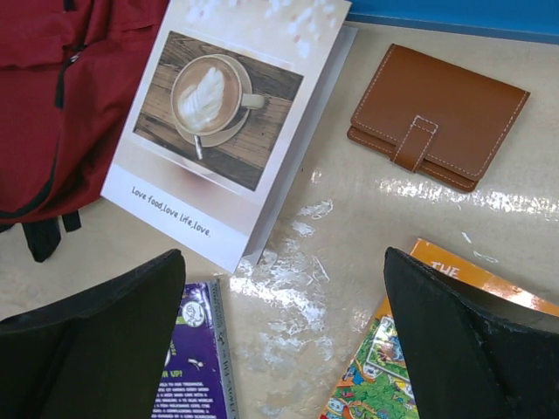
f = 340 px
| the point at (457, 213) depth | 0.259 metres |
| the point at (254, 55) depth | 0.270 metres |
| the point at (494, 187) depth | 0.250 metres |
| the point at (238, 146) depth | 0.274 metres |
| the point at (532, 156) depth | 0.242 metres |
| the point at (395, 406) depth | 0.254 metres |
